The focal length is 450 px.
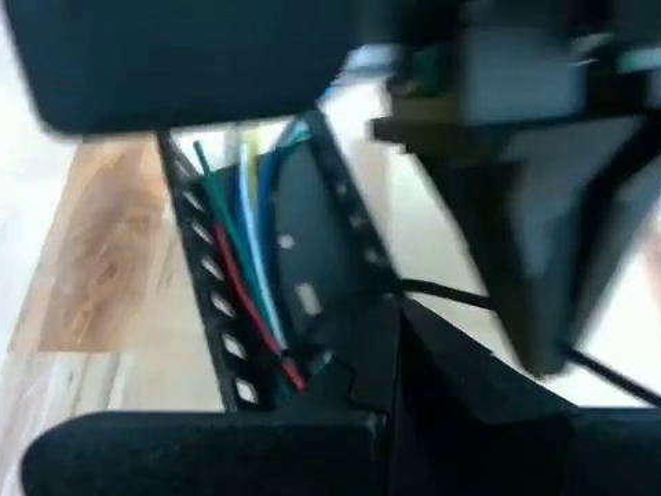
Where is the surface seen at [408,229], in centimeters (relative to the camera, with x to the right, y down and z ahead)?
(3.0, -0.7, 17.0)

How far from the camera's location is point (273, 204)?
0.546ft

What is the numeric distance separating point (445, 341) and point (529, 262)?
29 mm

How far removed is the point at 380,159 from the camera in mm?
185

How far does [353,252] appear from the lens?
0.515 ft

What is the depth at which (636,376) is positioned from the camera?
0.14 meters

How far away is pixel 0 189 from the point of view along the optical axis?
0.20 metres

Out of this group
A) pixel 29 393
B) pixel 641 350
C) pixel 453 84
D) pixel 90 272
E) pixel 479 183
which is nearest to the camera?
pixel 453 84

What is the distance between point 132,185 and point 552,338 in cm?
17.2

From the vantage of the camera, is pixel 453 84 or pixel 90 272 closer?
pixel 453 84

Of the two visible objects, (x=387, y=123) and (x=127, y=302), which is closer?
(x=387, y=123)

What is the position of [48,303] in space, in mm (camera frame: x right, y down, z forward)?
(-106, 21, 177)

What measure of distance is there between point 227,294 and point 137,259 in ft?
0.18

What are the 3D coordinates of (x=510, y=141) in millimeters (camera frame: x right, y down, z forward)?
(30, -18, 73)

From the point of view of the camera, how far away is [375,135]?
11.3cm

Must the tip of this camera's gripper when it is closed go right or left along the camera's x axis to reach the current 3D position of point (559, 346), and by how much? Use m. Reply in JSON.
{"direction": "right", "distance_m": 0.037}

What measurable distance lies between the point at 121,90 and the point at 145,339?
0.13 metres

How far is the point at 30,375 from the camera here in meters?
0.16

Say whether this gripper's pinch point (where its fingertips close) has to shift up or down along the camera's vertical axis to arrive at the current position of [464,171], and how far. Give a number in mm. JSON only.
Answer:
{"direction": "up", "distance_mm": 36}

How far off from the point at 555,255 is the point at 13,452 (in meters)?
0.17

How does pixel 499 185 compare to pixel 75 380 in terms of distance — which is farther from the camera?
pixel 75 380

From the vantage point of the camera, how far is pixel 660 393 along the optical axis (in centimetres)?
13.3

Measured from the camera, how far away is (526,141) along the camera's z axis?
0.07 meters

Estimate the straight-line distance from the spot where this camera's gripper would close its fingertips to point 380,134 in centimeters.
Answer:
4.8

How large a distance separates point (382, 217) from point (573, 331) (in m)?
0.09

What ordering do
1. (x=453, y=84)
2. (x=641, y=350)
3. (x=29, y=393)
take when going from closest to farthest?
(x=453, y=84)
(x=641, y=350)
(x=29, y=393)

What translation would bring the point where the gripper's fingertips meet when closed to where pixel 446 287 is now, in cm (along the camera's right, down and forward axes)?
(2.3, -0.5, 5.2)
